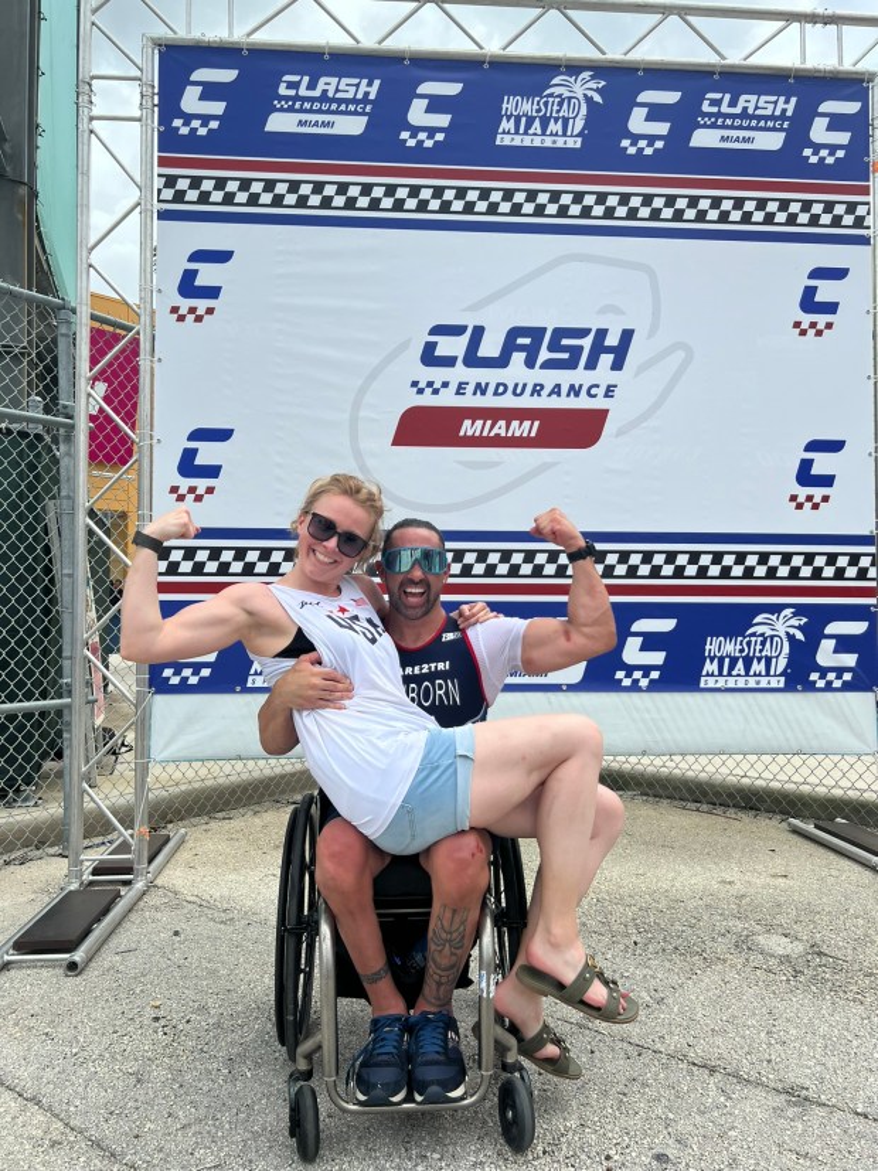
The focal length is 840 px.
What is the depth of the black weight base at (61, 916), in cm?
295.7
